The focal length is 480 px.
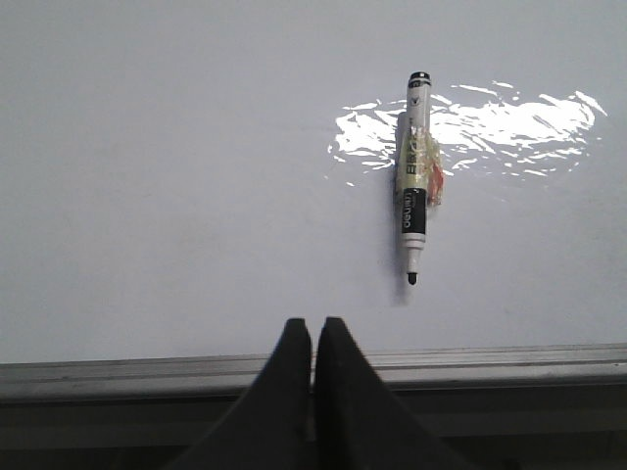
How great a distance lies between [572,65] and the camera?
0.350m

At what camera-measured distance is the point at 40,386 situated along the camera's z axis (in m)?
0.275

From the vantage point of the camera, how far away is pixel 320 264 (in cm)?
30.3

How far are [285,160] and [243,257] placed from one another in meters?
0.072

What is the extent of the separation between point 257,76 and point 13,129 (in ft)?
0.560

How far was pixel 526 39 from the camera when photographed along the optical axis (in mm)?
357

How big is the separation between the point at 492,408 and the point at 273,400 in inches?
9.91

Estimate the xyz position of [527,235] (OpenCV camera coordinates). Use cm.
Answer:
(13.6, 1.3, 31.0)

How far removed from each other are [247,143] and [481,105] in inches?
6.50

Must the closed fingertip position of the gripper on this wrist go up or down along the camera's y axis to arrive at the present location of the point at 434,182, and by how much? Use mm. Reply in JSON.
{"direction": "up", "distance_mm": 54}

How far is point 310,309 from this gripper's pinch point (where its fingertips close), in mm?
179

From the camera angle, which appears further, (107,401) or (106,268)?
(106,268)

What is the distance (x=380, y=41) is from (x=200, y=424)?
0.284 m

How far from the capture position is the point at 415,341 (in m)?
0.288

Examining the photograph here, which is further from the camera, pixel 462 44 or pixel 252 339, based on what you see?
pixel 462 44

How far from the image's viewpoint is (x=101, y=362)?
28.3cm

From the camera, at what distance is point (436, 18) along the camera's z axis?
14.29 inches

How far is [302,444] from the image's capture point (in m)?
0.067

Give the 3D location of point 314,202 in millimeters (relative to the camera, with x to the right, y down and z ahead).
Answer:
(0, -9, 316)

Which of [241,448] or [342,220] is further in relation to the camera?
[342,220]

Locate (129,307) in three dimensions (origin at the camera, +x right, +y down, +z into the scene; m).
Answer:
(-0.112, 0.056, 0.295)

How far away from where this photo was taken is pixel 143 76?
1.141ft

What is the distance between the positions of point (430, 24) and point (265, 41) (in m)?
0.123

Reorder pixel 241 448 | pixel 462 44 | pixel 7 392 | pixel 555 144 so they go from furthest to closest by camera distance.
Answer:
pixel 462 44 > pixel 555 144 > pixel 7 392 > pixel 241 448

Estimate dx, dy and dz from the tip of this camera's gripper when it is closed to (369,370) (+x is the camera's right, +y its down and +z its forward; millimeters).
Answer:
(11, -5, -28)

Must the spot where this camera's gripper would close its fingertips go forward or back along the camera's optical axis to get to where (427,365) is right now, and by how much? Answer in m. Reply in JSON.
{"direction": "forward", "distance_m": 0.164}

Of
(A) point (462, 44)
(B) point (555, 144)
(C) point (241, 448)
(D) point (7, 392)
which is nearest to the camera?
(C) point (241, 448)
